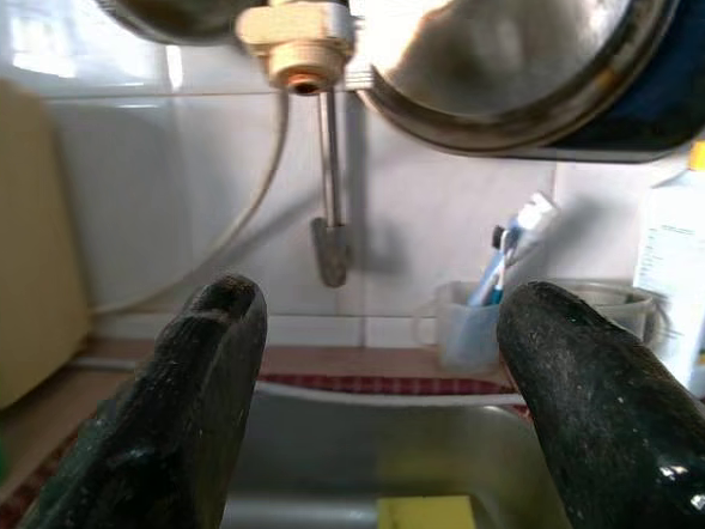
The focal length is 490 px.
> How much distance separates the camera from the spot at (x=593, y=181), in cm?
48.4
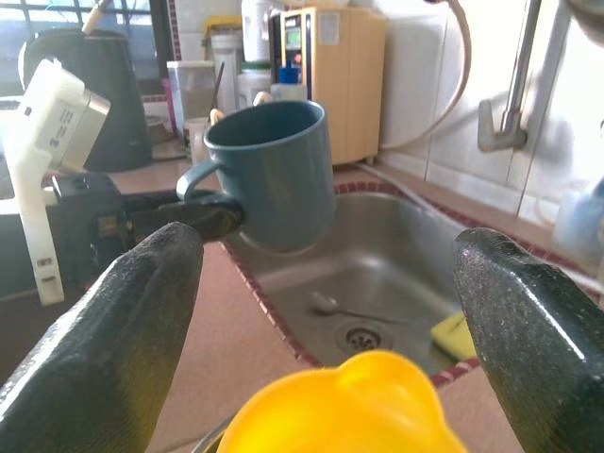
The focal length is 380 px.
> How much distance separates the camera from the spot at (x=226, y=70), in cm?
105.7
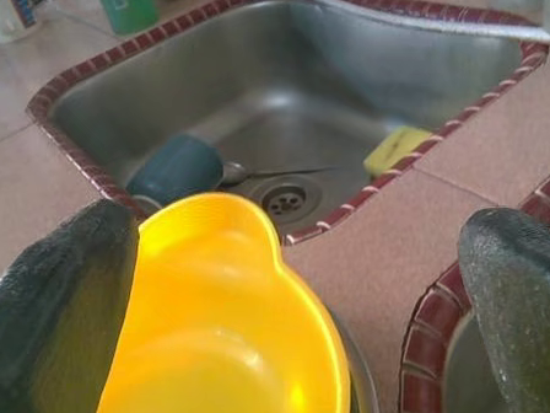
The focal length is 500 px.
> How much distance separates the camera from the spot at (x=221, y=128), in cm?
66.2
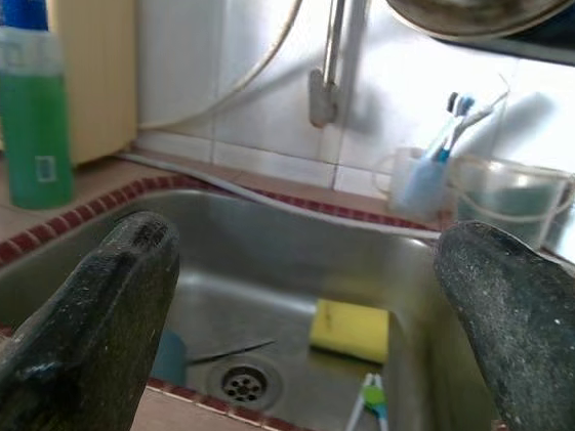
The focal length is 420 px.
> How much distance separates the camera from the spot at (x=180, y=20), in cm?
57.2
